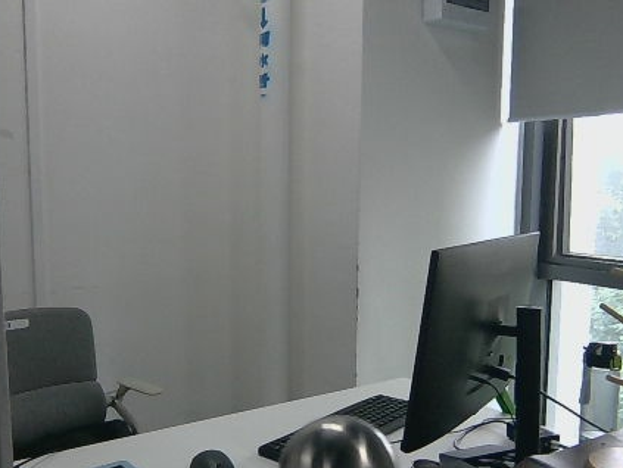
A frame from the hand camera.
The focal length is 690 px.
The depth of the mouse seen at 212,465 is 49in.
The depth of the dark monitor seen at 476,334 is 46in.
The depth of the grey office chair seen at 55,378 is 86in.
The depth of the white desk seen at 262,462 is 52in.
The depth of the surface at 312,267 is 107in.
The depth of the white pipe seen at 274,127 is 110in.
